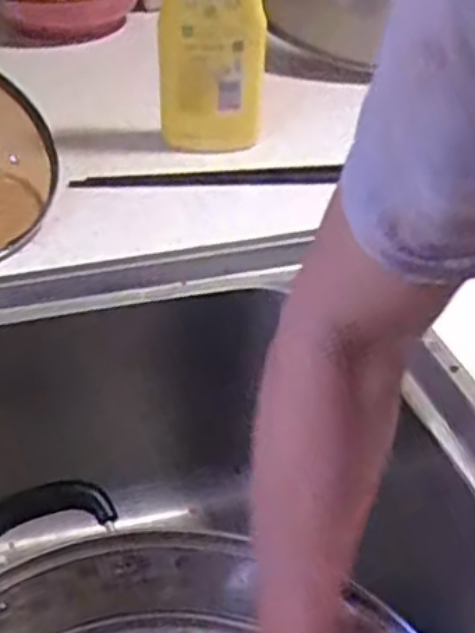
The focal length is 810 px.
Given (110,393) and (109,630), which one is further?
(110,393)

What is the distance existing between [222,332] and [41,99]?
1.724ft

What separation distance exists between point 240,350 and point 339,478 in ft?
0.691

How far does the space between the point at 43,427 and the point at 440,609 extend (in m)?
0.314

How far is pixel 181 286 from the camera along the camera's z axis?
57.0 centimetres

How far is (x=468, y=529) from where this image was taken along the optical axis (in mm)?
534

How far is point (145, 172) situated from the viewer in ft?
2.285

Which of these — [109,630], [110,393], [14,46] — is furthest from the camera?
[14,46]

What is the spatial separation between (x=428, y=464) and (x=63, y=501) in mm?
249

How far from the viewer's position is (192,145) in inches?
28.48

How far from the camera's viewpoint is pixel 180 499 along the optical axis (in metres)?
0.632

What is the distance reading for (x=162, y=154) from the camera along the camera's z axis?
0.711 metres

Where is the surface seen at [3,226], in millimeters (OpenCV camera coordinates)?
(-185, -69, 638)

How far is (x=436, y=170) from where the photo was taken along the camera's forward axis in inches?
11.51

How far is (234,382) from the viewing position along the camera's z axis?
62.9 centimetres

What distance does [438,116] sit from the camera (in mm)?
279

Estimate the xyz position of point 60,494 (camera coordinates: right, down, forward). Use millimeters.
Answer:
(-123, 124, 544)

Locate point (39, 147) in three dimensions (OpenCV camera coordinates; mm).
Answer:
(-173, -144, 713)

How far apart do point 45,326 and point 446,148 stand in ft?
1.116

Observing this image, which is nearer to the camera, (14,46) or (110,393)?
(110,393)

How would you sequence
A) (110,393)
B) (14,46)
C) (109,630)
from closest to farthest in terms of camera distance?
(109,630)
(110,393)
(14,46)

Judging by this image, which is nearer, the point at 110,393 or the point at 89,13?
the point at 110,393

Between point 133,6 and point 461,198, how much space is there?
0.799m
